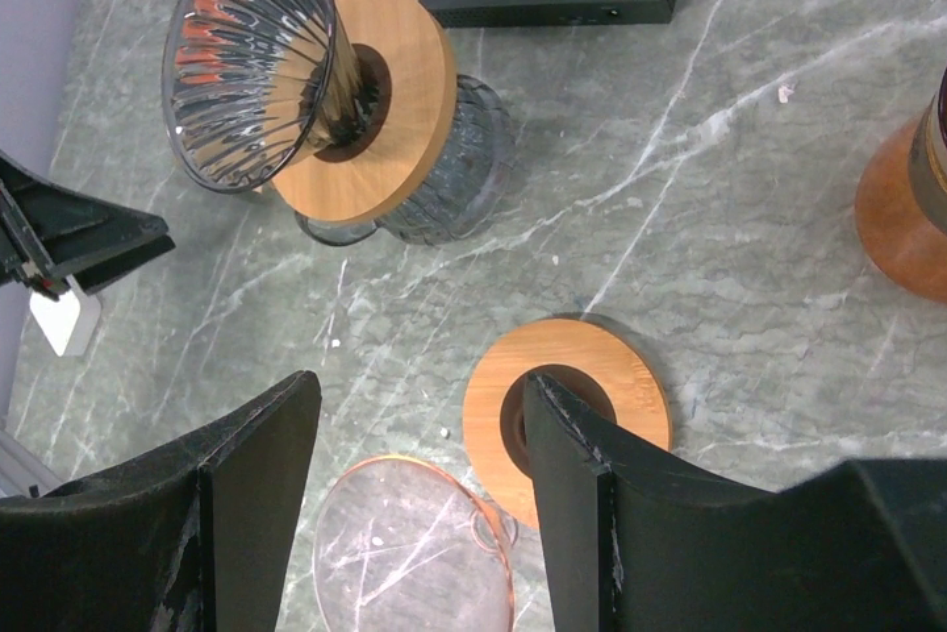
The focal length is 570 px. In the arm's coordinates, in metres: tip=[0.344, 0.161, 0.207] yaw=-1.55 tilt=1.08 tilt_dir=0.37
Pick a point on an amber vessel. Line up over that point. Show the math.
Amber vessel: at (922, 200)
Spot straight below the gripper: (621, 378)
Error right in the image ≈ 0.120 m
Error up in the image ≈ 0.060 m
Image right, in the arm's axes = (cos(yaw), sin(yaw)) = (cos(-1.55), sin(-1.55)) = (0.021, -1.000)
Image up, in the arm's axes = (-sin(yaw), cos(yaw)) = (1.000, 0.021)
Move = error right · image right + error up · image up = 0.120 · (0.021, -1.000) + 0.060 · (1.000, 0.021) = (0.063, -0.119) m
Goal = tip + move = (0.344, 0.161) + (0.063, -0.119) = (0.407, 0.042) m
Distance to move = √(0.063² + (-0.119)²) = 0.135 m
Lined up before moving (within 0.02 m)? 0.135 ≥ 0.02, so no
